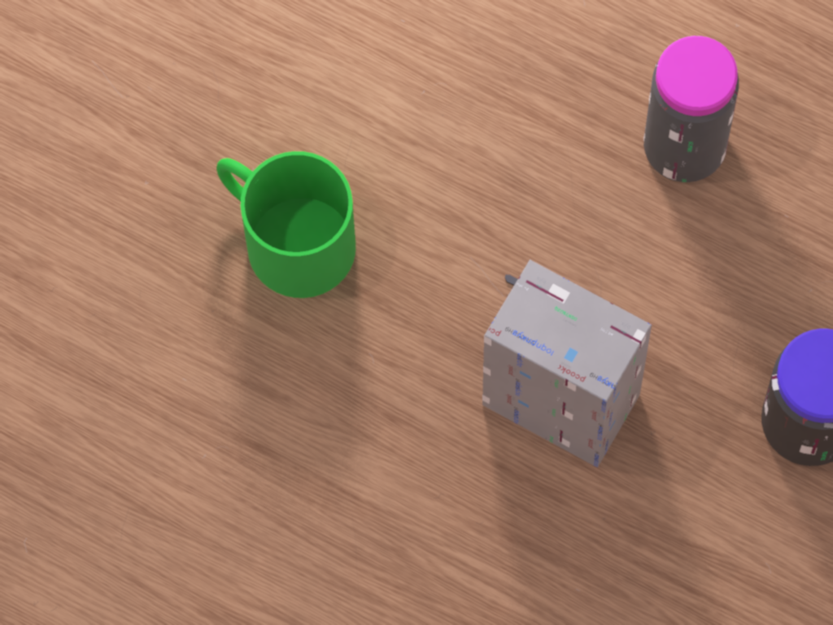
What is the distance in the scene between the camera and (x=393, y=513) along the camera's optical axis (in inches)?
102.80

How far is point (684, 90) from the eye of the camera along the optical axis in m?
2.561

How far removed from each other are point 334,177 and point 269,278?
9.7 cm

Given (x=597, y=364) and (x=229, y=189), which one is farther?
(x=229, y=189)

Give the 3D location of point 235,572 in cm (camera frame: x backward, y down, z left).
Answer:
(-259.8, 19.6, 13.7)

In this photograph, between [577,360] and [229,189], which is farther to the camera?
[229,189]

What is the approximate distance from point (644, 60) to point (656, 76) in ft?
0.535

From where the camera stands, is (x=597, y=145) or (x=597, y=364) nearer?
(x=597, y=364)

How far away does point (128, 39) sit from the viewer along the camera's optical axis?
274.1 centimetres

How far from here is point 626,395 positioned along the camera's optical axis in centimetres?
255.9

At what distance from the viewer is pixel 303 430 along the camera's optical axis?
2633mm

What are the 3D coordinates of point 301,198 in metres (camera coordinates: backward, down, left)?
(-2.691, -0.089, 0.090)

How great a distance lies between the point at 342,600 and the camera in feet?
8.496

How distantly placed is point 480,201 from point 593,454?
233mm

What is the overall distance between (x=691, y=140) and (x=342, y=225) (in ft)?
0.895

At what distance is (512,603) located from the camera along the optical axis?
2588 mm

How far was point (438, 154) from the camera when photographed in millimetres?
2707

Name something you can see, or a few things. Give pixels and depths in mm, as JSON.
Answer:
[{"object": "box", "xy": [564, 363], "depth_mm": 2473}, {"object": "mug", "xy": [294, 221], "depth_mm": 2685}]
